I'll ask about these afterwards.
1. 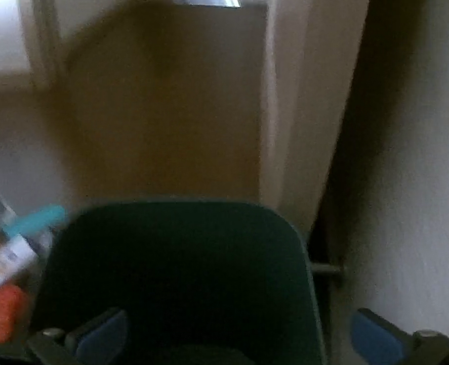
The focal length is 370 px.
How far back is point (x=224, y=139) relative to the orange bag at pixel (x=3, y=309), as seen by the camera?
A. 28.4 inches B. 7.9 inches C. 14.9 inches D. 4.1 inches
C. 14.9 inches
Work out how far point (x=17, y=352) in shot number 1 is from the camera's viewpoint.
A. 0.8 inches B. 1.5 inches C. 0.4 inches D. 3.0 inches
D. 3.0 inches
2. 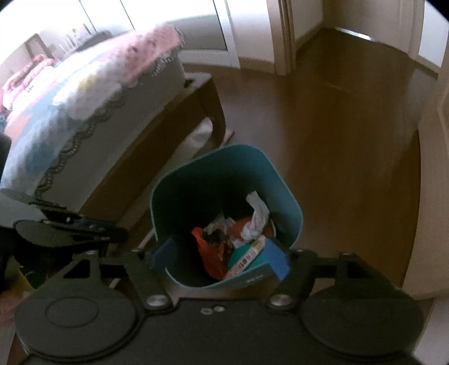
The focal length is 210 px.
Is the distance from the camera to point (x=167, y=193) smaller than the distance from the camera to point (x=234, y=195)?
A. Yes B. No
A. Yes
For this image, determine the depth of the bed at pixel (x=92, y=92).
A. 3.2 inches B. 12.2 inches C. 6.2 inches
B. 12.2 inches
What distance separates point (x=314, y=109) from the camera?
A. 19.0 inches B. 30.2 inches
B. 30.2 inches
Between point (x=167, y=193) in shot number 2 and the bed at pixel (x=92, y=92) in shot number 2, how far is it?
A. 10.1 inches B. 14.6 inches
A. 10.1 inches
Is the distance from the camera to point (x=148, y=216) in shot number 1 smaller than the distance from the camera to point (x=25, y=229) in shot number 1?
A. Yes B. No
A. Yes
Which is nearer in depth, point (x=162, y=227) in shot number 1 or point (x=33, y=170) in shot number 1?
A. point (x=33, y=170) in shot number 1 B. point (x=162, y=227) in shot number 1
B. point (x=162, y=227) in shot number 1
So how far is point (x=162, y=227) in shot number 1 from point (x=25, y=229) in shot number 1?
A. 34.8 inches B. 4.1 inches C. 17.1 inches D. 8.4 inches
C. 17.1 inches
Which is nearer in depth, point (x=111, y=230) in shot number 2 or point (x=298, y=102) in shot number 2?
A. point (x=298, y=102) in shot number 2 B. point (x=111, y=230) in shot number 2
B. point (x=111, y=230) in shot number 2
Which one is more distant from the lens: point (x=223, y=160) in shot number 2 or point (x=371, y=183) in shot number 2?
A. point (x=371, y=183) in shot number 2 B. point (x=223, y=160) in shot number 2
A. point (x=371, y=183) in shot number 2
